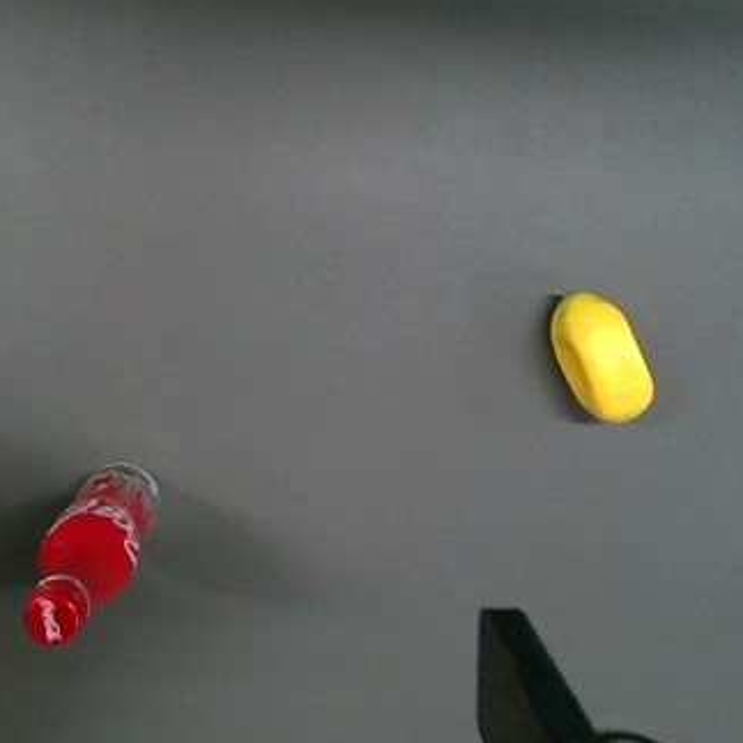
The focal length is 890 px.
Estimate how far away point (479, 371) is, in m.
0.59
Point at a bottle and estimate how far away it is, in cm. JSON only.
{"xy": [93, 546], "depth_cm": 46.9}
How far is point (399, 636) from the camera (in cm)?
61.1
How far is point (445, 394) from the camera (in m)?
0.59
